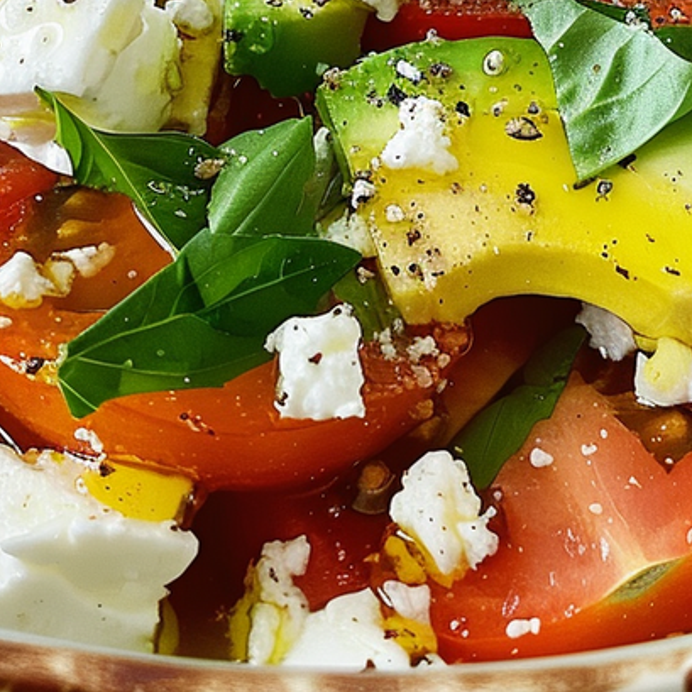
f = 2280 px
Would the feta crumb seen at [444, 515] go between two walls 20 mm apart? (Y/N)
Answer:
Y
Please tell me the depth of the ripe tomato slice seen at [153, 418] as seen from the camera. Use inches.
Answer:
9.8 in
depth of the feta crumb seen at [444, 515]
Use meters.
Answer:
0.251 m
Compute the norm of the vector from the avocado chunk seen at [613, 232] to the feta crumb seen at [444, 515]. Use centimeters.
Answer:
3.6 cm
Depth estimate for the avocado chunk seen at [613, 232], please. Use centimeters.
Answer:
25.0 cm
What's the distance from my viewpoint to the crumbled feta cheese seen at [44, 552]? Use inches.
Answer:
9.5 in
